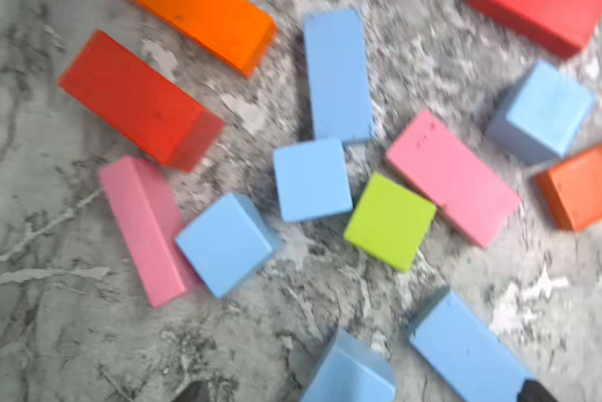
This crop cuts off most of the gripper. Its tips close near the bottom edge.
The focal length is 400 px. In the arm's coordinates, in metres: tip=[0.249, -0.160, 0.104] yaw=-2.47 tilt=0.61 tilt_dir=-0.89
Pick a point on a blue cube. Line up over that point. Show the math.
Blue cube: pixel (346, 391)
Going straight down, the gripper lands at: (356, 314)
Gap right in the picture ≈ -0.005 m
Gap up in the picture ≈ -0.022 m
Picture right, in the arm's axes = (cos(yaw), sin(yaw)) = (cos(-2.47), sin(-2.47)) = (-0.783, -0.622)
Picture up, in the arm's axes = (-sin(yaw), cos(yaw)) = (0.622, -0.783)
Move = gap right * picture right + gap up * picture up = -0.005 * (-0.783, -0.622) + (-0.022) * (0.622, -0.783) = (-0.010, 0.020) m
New position = tip + move = (0.249, -0.160) + (-0.010, 0.020) = (0.239, -0.140) m
Length of the move = sqrt((-0.010)^2 + 0.020^2) = 0.022 m
Lined up before the move (within 0.02 m)? 0.022 >= 0.02, so no
